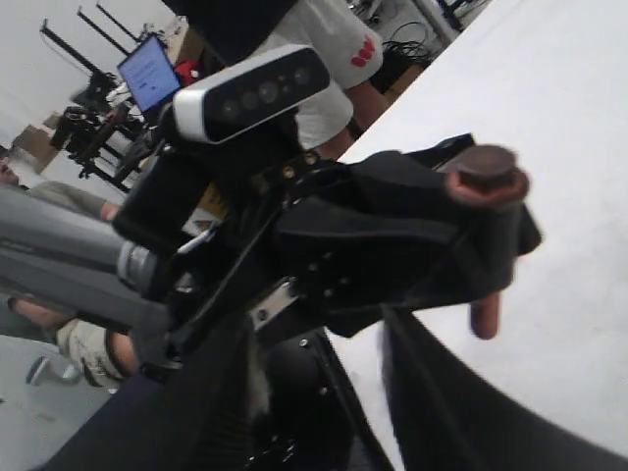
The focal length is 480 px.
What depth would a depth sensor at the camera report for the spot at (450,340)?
0.426 m.

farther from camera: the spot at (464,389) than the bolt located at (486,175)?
No.

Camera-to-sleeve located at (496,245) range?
0.146 m.

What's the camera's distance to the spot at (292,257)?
0.183 m.

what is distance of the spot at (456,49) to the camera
0.713 m.

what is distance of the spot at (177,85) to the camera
1.796 m.

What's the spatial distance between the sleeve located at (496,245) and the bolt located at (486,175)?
0.022 m.

